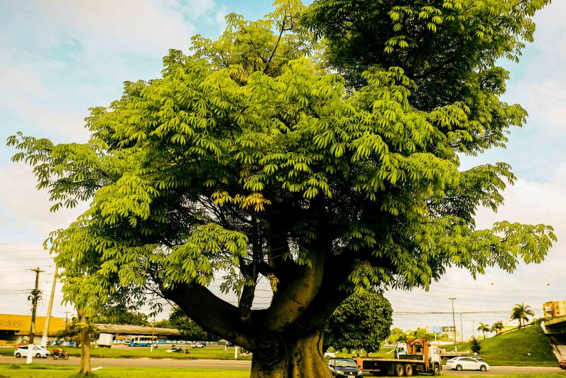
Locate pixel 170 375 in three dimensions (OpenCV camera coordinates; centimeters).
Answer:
(-785, 1301, 3413)

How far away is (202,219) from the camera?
9.56m

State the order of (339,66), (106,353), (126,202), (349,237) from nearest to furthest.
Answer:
(126,202), (349,237), (339,66), (106,353)

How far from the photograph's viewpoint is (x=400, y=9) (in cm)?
1018

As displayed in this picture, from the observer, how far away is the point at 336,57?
38.9 feet

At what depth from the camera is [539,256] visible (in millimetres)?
8912

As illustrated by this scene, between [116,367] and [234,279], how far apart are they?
36.3m

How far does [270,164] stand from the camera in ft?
25.9

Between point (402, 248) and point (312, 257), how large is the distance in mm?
1767

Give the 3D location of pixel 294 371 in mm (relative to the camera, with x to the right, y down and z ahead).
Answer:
(252, 3891, 10304)

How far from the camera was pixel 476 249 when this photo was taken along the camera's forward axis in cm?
911

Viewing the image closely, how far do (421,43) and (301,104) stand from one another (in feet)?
13.6

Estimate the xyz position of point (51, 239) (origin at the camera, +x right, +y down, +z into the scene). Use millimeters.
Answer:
(-4188, 915, 8929)

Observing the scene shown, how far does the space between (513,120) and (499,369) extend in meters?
48.1

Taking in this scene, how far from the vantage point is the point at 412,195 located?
8596 mm

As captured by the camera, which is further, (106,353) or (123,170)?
(106,353)

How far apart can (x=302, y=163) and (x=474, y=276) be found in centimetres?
407

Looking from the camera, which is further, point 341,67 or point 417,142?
point 341,67

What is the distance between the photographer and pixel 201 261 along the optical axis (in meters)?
7.76

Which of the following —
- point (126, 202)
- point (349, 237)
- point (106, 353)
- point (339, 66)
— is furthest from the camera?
point (106, 353)

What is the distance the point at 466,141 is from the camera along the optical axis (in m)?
11.2

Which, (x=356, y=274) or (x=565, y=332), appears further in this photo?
(x=565, y=332)

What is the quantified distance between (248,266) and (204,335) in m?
68.6
